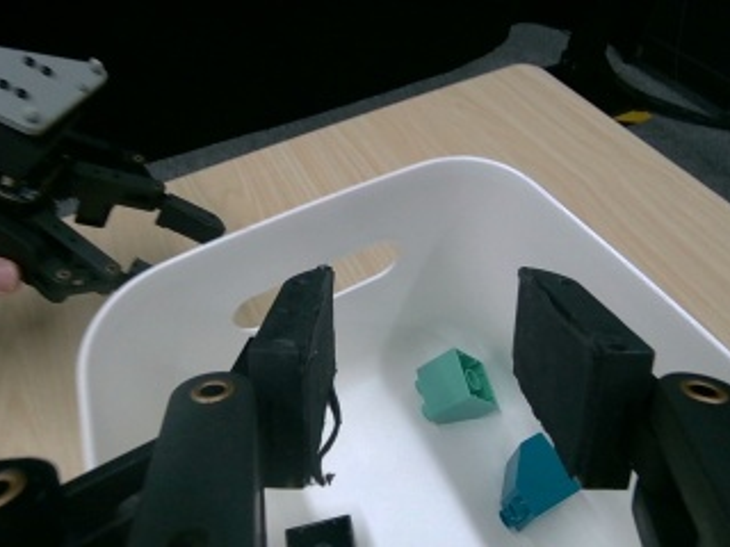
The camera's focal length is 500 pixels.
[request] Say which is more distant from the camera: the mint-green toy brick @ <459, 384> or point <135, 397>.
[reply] The mint-green toy brick @ <459, 384>
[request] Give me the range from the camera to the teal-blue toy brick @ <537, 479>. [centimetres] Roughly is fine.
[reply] ~23 cm
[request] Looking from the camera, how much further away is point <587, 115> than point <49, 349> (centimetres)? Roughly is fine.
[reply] ~13 cm
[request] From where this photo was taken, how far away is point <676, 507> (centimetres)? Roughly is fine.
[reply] ~6 cm
